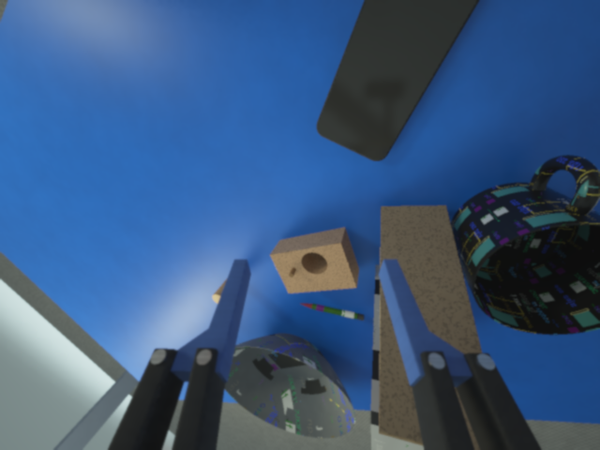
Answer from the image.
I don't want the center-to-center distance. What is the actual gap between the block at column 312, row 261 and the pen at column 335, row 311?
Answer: 5 cm
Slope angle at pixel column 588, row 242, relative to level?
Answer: 89 deg
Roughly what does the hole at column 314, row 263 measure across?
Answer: 3 cm
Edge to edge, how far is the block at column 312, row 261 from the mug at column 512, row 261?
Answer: 10 cm
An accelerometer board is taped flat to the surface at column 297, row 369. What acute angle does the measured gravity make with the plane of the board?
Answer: 90 deg
